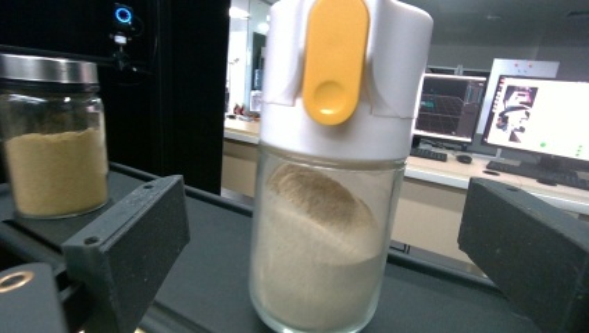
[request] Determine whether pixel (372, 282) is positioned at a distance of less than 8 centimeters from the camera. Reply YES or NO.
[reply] NO
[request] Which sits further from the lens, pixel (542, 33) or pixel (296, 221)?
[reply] pixel (542, 33)
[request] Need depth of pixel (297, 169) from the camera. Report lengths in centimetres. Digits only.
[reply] 10
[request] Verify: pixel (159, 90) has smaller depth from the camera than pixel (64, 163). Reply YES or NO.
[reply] NO
